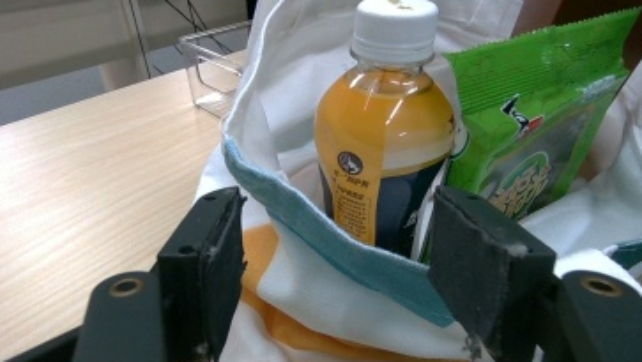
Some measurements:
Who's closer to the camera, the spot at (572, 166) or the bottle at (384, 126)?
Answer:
bottle at (384, 126)
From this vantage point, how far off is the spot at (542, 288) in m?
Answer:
0.070
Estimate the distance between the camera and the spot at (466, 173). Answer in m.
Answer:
0.158
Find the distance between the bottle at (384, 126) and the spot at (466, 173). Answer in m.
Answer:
0.040
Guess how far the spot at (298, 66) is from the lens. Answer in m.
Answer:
0.254
